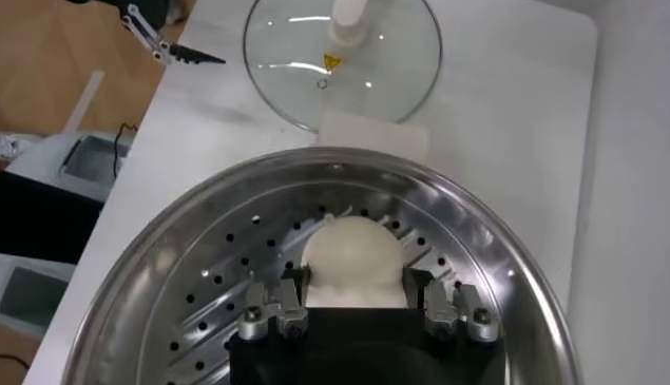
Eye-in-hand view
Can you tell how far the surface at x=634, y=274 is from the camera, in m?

0.360 m

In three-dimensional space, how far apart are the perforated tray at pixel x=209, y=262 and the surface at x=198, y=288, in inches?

0.8 in

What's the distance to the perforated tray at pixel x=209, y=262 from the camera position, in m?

0.266 m

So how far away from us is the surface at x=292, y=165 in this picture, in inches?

10.1 in

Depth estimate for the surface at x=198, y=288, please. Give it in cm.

26.4 cm

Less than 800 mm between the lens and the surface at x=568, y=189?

yep

